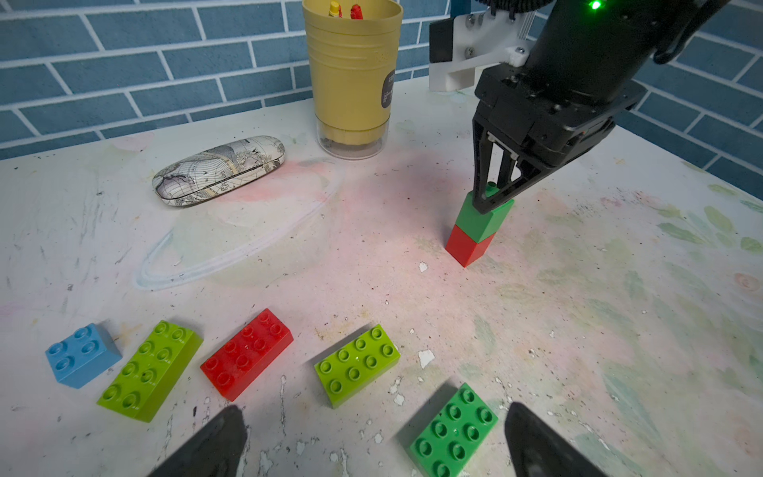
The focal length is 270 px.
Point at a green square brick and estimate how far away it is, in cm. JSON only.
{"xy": [483, 221], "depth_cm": 25.0}
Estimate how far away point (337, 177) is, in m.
0.373
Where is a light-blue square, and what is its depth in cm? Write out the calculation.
Position in the image: (80, 355)
Edges: (70, 335), (95, 377)
Size in the image = √((95 − 70)² + (377 − 335)²) = 49 px
Actual size ≈ 3.8 cm
Depth = focal length × actual size / size in the image = 270 × 3.8 / 49 = 20.9 cm
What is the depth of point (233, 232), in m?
0.307
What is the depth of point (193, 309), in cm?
25.3
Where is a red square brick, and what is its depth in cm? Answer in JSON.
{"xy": [468, 247], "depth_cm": 27.9}
